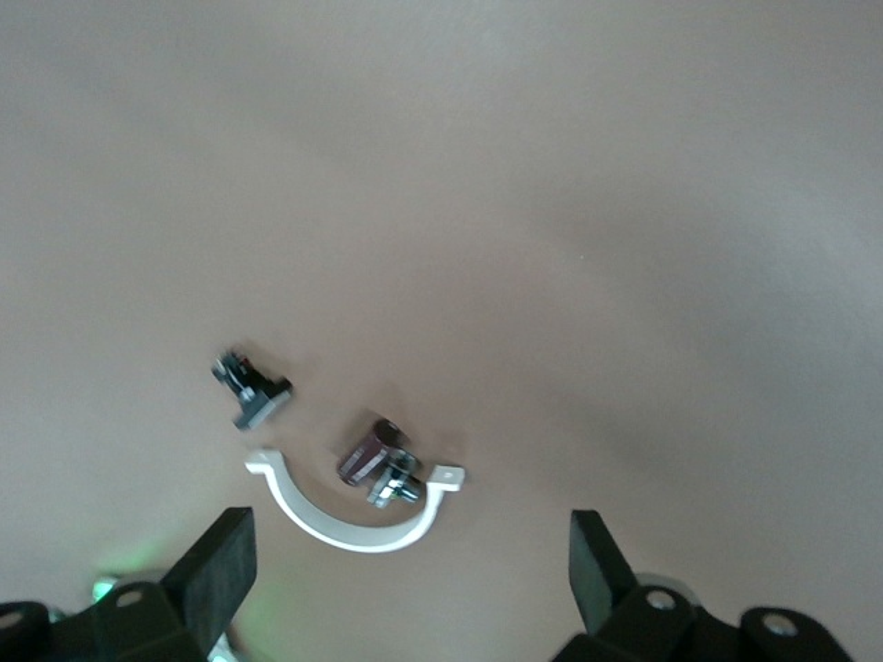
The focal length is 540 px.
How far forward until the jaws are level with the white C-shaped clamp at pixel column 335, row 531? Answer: Roughly 33.5 centimetres ahead of the tips.
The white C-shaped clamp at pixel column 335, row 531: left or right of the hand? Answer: Should be left.
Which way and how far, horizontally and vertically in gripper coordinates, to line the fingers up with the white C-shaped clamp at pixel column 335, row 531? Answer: It's 9.6 centimetres left and 15.5 centimetres down.
